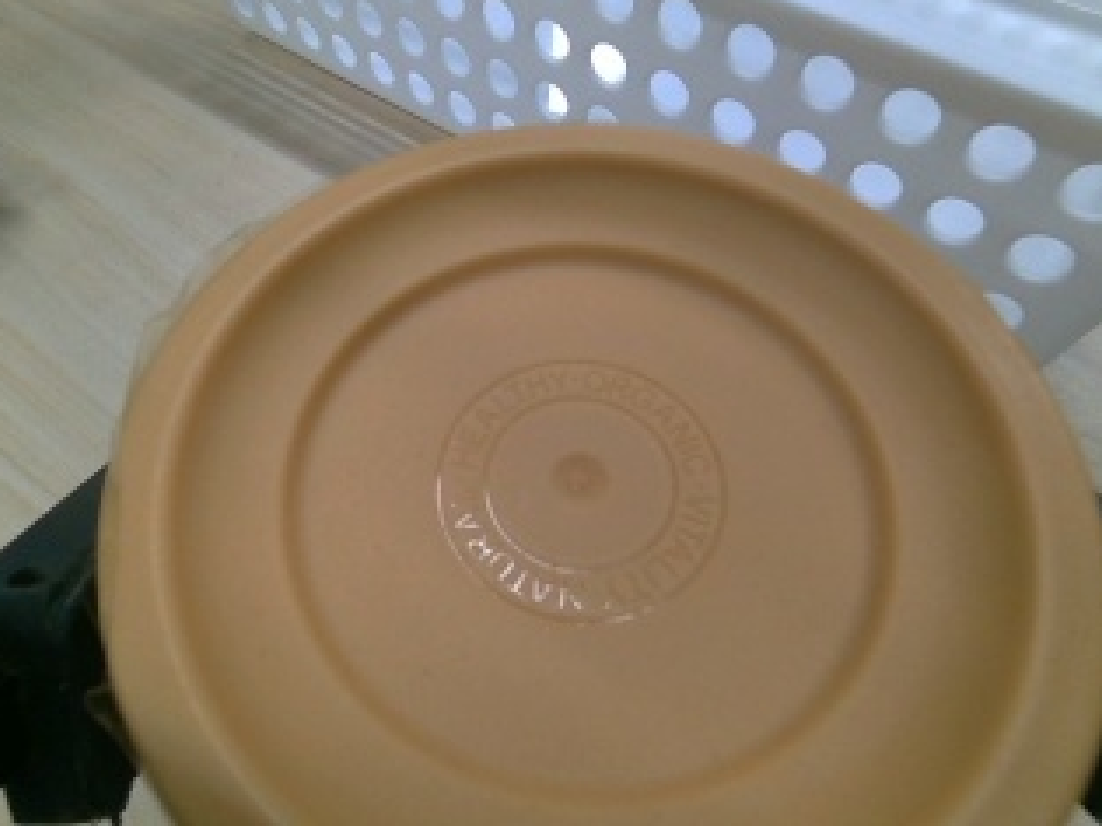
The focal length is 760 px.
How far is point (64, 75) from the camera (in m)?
0.24
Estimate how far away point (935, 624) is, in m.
0.06
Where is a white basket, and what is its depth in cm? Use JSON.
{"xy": [1009, 110], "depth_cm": 10.8}
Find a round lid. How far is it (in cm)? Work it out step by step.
Location: (603, 537)
Opposite edges: (113, 476), (1086, 476)
Apparent size = 1086 − 113 = 973 px
Real size ≈ 8.5 cm
Depth = focal length × real size / apparent size = 760 × 8.5 / 973 = 6.6 cm
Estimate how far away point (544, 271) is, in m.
0.08
